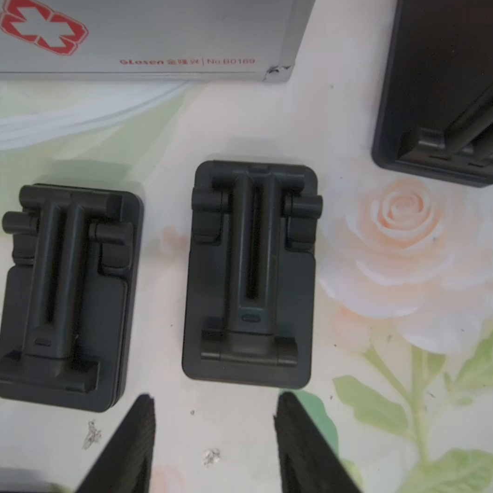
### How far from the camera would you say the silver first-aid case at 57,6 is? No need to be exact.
roughly 13 centimeters

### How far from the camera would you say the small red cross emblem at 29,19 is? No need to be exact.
roughly 14 centimeters

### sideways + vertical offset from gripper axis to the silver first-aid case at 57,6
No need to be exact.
left: 7 centimeters, then up: 11 centimeters

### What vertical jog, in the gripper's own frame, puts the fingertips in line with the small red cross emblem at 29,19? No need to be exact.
up: 10 centimeters

